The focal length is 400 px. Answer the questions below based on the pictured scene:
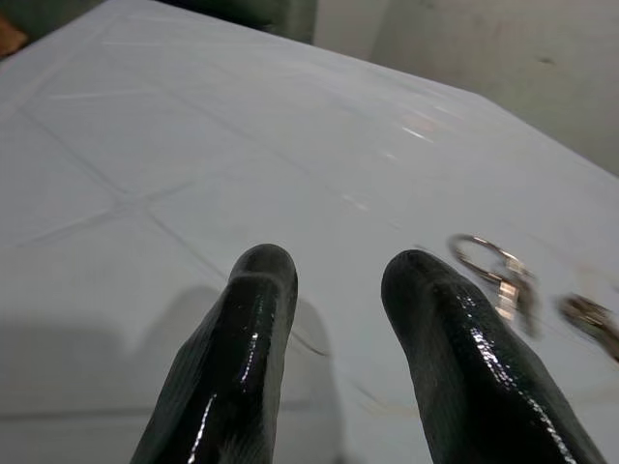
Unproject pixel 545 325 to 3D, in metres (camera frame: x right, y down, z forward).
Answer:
(0.111, 0.045, 0.190)

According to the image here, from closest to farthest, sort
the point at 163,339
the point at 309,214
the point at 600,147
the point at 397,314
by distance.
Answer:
the point at 397,314
the point at 163,339
the point at 309,214
the point at 600,147

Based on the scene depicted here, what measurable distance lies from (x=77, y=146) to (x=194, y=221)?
0.082 m

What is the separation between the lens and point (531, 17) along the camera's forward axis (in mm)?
1020

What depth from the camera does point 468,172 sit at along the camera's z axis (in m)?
0.370

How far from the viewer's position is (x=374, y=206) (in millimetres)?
244

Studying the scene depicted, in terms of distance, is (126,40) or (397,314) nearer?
(397,314)

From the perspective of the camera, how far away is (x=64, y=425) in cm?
9.1

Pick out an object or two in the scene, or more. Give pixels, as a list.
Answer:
- ring keys (492, 270)

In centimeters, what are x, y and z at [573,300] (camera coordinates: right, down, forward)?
(14.4, 3.8, 21.9)

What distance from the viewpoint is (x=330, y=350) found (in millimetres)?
137

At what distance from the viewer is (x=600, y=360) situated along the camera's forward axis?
18.1 centimetres

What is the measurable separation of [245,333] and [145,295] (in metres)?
0.082

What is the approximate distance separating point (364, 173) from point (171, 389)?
9.56 inches

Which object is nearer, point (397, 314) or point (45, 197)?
point (397, 314)

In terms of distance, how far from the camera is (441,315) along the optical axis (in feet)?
0.237

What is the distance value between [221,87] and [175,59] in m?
0.077

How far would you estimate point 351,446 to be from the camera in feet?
0.360
